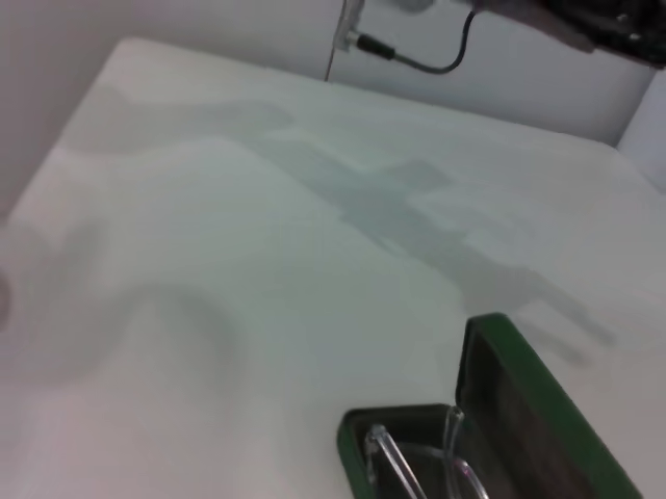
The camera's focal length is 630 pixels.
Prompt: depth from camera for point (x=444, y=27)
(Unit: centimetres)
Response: Around 69.7 cm.

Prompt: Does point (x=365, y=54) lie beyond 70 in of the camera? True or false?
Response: False.

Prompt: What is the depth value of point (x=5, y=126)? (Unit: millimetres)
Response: Roughly 718 mm.

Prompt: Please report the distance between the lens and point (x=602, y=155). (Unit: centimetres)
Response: About 74.3 cm.

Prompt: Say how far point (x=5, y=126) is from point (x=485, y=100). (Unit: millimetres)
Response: It comes to 553 mm.

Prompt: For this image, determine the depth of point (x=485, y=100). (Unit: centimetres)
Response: The camera is 75.6 cm from point (x=485, y=100).

